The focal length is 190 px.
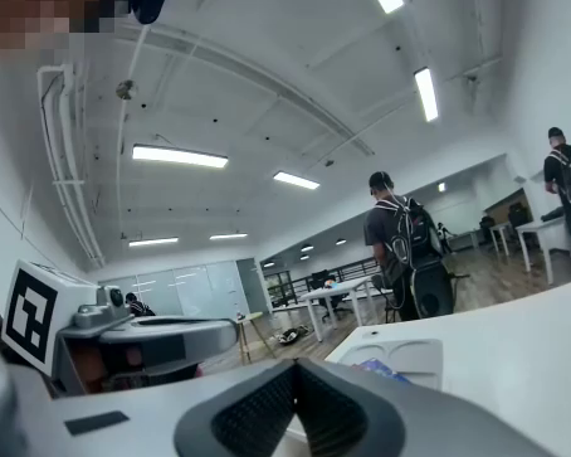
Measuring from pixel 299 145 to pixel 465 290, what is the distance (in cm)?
405.6

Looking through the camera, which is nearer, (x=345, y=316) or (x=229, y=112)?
(x=229, y=112)

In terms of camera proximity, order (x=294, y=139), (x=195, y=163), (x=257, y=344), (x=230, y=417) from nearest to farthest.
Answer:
(x=230, y=417) < (x=195, y=163) < (x=257, y=344) < (x=294, y=139)

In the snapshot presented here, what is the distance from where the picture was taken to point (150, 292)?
4440 mm

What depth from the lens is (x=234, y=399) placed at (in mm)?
53

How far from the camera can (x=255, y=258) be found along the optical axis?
21.397ft

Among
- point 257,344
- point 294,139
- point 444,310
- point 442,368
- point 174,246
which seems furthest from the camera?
point 174,246

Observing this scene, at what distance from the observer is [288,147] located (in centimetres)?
390.2

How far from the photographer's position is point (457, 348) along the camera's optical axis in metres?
0.281

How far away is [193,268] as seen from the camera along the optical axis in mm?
5417

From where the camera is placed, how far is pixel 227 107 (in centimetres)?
264.9

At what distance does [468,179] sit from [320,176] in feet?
13.175

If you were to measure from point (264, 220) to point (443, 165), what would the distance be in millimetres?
5335

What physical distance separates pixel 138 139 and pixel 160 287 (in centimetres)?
386.9

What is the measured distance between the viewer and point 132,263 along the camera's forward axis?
446.7 centimetres

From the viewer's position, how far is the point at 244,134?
327.3 cm

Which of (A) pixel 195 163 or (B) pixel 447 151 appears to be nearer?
(A) pixel 195 163

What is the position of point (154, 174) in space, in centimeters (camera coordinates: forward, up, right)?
(341.7, 114.5, -257.6)

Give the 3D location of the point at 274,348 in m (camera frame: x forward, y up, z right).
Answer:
(2.744, -1.961, -0.203)

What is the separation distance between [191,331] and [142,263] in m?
6.050

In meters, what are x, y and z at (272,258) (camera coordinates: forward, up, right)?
(6.305, -1.005, -0.450)

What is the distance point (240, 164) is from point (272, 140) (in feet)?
2.852

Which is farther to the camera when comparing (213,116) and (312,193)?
(312,193)
